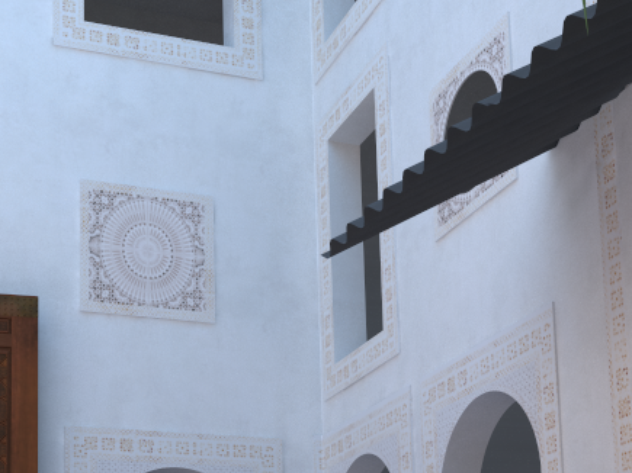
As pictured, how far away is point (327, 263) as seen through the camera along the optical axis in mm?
5464

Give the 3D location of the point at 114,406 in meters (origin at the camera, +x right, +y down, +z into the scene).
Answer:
(-0.80, 0.66, 5.02)

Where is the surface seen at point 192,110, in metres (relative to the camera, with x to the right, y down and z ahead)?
(-0.52, -0.51, 5.62)

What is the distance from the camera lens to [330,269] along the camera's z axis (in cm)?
543

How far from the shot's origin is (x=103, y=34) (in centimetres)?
558

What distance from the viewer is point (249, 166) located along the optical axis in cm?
563

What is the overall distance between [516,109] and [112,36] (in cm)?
296

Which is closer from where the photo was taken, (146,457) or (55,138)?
(146,457)

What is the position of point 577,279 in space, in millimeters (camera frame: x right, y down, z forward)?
(739, 121, 3668)

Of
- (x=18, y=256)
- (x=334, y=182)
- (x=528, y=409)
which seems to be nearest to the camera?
(x=528, y=409)

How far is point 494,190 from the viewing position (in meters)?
4.18

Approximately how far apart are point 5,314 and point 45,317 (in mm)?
218

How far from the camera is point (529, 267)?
3.93 metres

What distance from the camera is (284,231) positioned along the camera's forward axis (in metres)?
5.58

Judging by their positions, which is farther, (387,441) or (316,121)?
(316,121)

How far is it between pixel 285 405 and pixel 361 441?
0.49 m

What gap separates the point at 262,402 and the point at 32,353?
3.20 feet

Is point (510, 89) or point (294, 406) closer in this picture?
point (510, 89)

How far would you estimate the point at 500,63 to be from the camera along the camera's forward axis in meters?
4.26

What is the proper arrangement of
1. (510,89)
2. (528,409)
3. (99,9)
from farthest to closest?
(99,9)
(528,409)
(510,89)

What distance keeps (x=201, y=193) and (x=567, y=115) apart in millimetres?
2319

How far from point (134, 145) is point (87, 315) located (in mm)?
767

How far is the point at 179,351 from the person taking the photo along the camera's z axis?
5.20 meters
